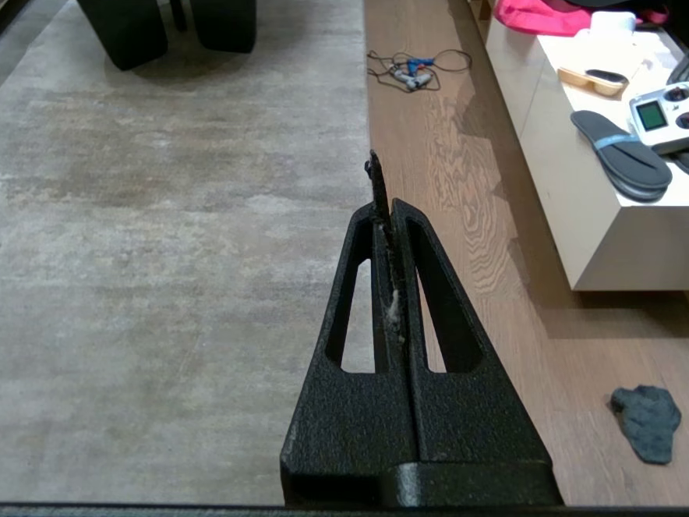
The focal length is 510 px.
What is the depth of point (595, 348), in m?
1.226
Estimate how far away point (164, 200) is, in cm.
154.0
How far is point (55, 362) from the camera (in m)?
1.199
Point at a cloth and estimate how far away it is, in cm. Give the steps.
Location: (646, 420)
Endpoints: (623, 435), (678, 408)
Size in pixels = √((678 − 623)² + (435 − 408)²) = 61 px
Physical size ≈ 13.5 cm
Depth = focal length × physical size / size in pixels = 510 × 13.5 / 61 = 112.9 cm
